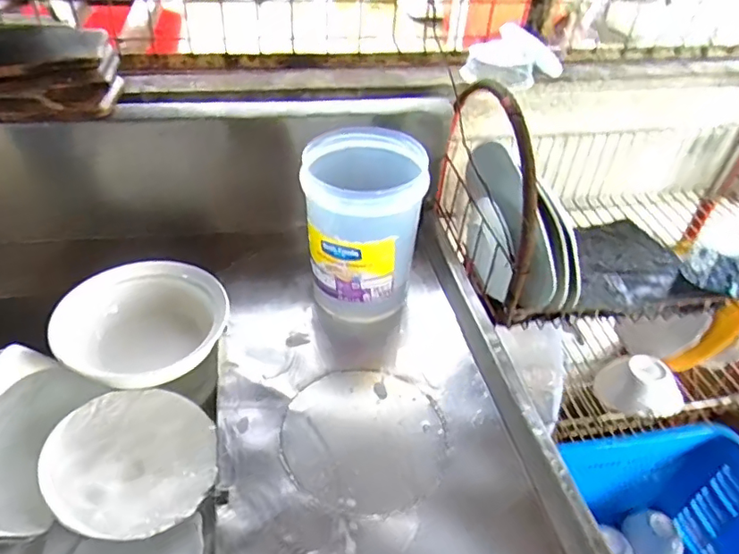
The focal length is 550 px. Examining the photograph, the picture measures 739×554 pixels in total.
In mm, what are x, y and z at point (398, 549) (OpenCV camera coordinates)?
(29, 276, 565)

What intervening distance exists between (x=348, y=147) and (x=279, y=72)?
0.28 m

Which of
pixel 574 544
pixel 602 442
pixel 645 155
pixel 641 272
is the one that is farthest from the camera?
pixel 602 442

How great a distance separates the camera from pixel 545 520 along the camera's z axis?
58.7 cm

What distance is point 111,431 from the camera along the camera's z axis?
655 mm

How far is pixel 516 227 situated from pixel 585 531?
13.74 inches

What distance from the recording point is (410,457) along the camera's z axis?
25.45 inches

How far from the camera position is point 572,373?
1210mm

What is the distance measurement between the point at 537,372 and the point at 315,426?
1.904 feet

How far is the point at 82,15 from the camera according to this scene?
1109mm

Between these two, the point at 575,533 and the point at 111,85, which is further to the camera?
the point at 111,85

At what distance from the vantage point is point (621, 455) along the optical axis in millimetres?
1211

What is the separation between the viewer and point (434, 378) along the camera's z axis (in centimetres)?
73.4

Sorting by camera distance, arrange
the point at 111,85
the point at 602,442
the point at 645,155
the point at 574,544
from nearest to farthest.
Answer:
the point at 574,544 → the point at 111,85 → the point at 645,155 → the point at 602,442

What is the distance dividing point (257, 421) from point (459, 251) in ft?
1.40

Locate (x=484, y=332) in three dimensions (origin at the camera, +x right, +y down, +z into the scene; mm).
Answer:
(154, 75, 762)

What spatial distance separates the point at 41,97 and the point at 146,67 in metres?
0.18

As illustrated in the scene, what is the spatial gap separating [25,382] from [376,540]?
1.530 feet

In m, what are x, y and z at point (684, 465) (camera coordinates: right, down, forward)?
(0.610, 0.365, 1.125)

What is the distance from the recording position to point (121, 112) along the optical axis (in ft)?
2.50

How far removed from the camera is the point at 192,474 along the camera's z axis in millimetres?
627

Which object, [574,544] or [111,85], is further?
[111,85]

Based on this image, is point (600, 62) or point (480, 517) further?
point (600, 62)
